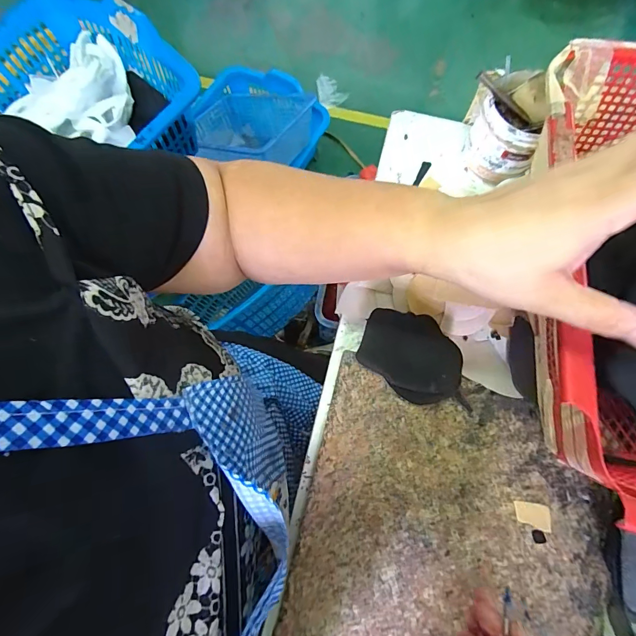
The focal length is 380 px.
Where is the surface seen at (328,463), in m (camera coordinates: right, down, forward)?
(0.011, 0.149, 0.386)

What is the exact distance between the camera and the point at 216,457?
9.29 inches

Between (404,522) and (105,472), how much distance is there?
29.6 centimetres

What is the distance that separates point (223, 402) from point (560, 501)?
0.35m

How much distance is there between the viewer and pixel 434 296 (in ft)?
1.46

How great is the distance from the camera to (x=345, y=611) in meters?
0.35

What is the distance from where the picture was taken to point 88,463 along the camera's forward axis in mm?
178

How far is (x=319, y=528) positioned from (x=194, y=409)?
0.22m

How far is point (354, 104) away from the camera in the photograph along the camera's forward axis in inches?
61.52

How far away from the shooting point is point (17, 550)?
153 millimetres

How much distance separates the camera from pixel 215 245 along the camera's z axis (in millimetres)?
286

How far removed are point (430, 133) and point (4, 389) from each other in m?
0.56

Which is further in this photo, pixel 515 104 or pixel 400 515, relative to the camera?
pixel 515 104

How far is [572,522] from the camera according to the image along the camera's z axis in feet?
1.23

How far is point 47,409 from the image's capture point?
0.17 metres

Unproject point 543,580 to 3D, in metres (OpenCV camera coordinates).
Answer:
(0.216, 0.251, 0.361)

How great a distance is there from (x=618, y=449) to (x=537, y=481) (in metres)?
0.09

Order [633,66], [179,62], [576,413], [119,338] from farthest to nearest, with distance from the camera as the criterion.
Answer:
1. [179,62]
2. [633,66]
3. [576,413]
4. [119,338]

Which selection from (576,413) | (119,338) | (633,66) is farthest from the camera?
(633,66)

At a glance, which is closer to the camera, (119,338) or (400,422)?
(119,338)

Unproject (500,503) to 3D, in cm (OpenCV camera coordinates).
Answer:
(18.4, 18.7, 37.9)

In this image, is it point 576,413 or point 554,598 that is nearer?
point 576,413

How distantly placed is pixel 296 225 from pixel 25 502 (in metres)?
0.20
